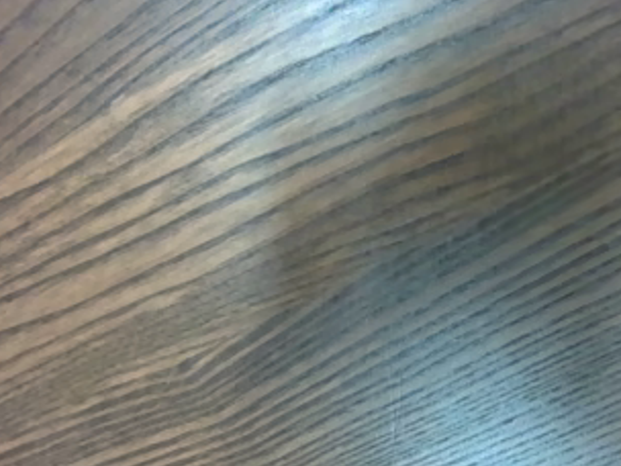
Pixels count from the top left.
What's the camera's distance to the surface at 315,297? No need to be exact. About 19 centimeters.
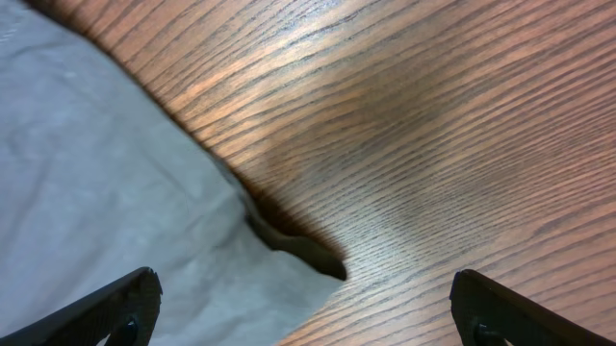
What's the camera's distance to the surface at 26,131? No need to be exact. About 20 centimeters.
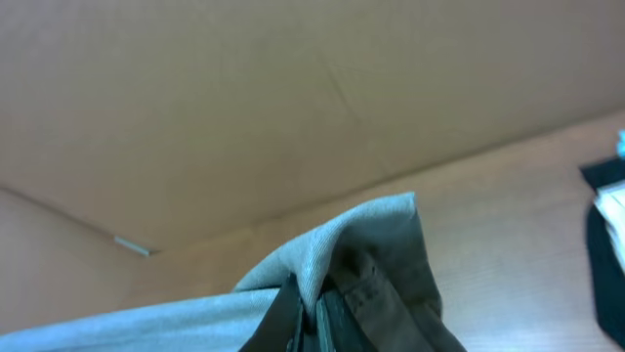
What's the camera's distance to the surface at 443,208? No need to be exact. About 68 centimeters.
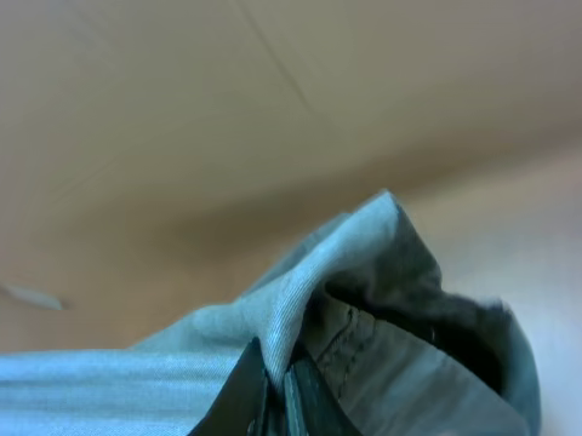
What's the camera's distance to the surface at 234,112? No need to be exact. About 50 centimeters.
